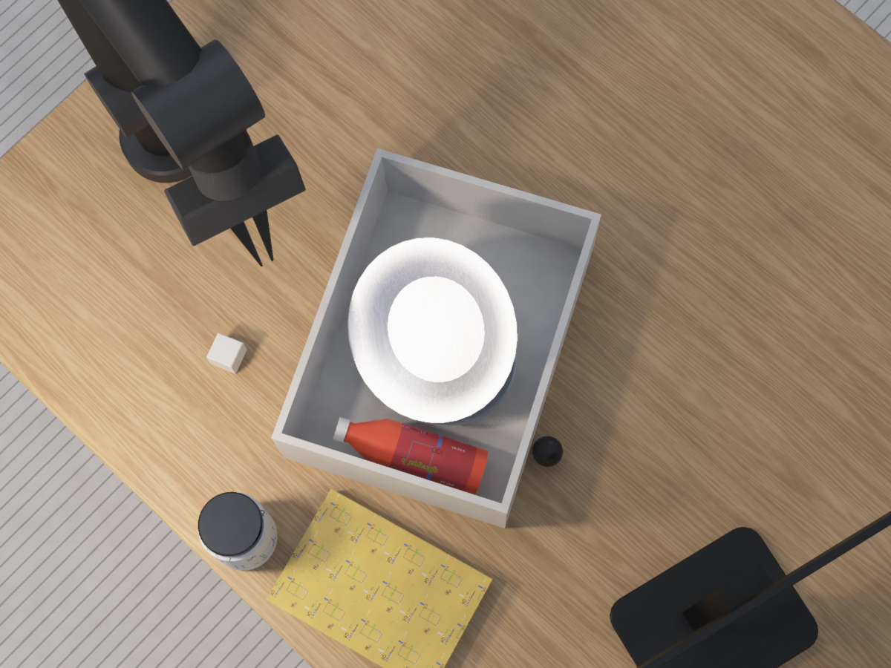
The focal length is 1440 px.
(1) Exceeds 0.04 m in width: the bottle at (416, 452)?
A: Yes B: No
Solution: A
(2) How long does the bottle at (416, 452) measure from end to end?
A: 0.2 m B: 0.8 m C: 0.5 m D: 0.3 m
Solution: A
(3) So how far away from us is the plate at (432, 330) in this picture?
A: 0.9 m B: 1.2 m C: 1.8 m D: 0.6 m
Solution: C
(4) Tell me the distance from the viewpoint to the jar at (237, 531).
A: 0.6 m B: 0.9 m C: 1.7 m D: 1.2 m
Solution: C
